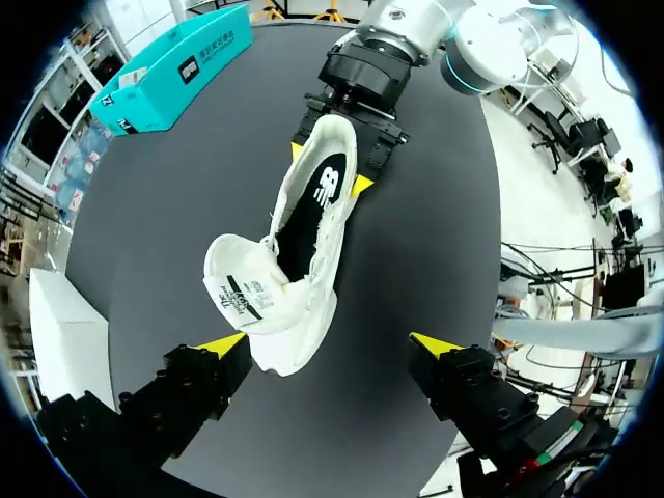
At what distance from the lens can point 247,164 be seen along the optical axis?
30.8 centimetres

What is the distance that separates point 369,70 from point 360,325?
28.4 cm

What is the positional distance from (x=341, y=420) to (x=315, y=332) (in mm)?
161

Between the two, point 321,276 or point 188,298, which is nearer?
point 321,276

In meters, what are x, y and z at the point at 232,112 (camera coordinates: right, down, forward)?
(-0.188, -0.275, 0.329)

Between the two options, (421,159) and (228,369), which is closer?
(228,369)

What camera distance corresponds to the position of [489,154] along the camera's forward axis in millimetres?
346

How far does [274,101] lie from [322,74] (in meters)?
0.252

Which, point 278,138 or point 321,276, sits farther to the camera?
point 278,138

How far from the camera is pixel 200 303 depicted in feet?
0.875

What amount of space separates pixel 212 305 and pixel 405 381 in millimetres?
291

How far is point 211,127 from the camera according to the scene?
321mm

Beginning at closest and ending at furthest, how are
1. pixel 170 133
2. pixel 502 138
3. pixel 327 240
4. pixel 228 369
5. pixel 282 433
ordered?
pixel 228 369, pixel 327 240, pixel 282 433, pixel 170 133, pixel 502 138

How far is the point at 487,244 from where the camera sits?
304mm

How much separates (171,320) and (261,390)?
0.561 feet

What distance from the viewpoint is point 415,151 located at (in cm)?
32.9

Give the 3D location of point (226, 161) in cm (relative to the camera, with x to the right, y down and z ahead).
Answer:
(-16.9, -15.2, 30.8)

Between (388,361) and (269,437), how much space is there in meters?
0.216

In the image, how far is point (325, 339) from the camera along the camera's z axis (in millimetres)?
268

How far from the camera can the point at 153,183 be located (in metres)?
0.295

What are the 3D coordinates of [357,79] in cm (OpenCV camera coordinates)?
(2.2, -14.4, 13.7)

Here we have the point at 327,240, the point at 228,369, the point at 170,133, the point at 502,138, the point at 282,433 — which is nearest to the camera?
the point at 228,369

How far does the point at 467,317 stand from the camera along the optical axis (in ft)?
0.920
